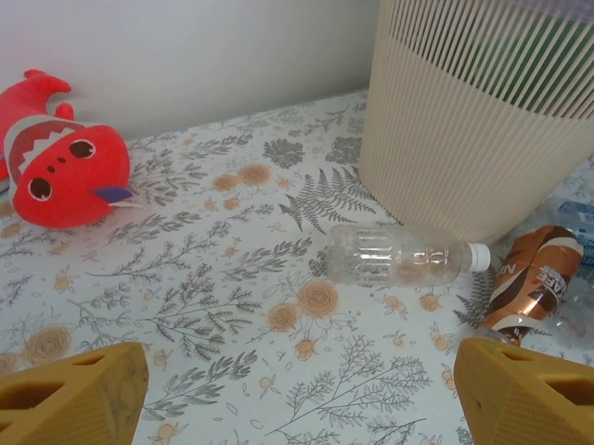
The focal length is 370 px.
- Less than 190 mm from the camera: is that where the surface at (x=136, y=382) is? Answer yes or no.
- Yes.
- I need to know if the surface at (x=211, y=132) is closer than 1000 mm to the camera. Answer yes or no.
- Yes.
- how far away is the surface at (x=122, y=266) from the camera in this shot
- Maybe 395 mm.
- How far away does the surface at (x=31, y=380) sit from the point where this was shot?
- Looks like 72 mm.
- How far is the surface at (x=264, y=120) from where the picture was taken?
- I'd say 560 mm.
- What depth does the camera see the surface at (x=122, y=332) at?
- Close to 351 mm.
- the camera and the surface at (x=309, y=53) more than 890 mm apart? Answer yes or no.
- No.
